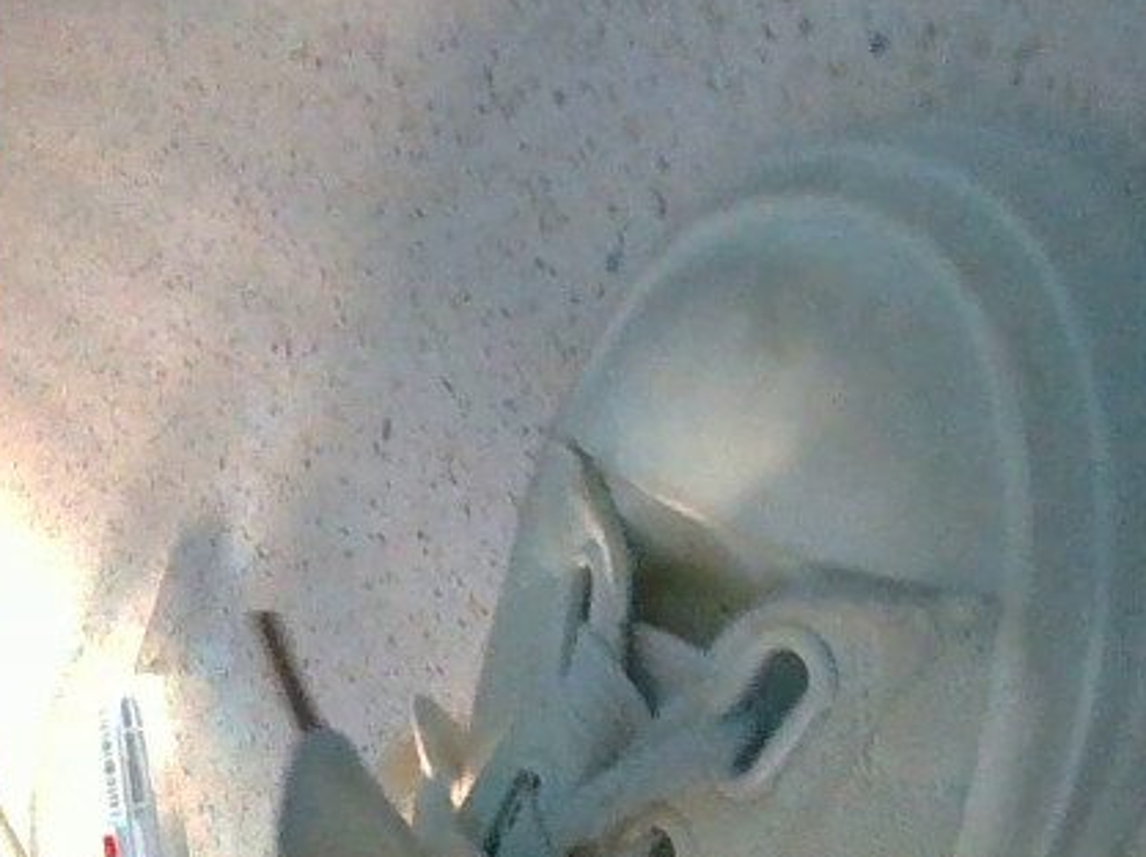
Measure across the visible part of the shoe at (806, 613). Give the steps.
Actual size ≈ 9.4 cm
Endpoints: (552, 430), (1121, 839)
Size in the image = √((1121 − 552)² + (839 − 430)²) = 701 px
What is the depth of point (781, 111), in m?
0.181
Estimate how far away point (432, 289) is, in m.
0.257
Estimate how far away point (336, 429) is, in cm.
29.3
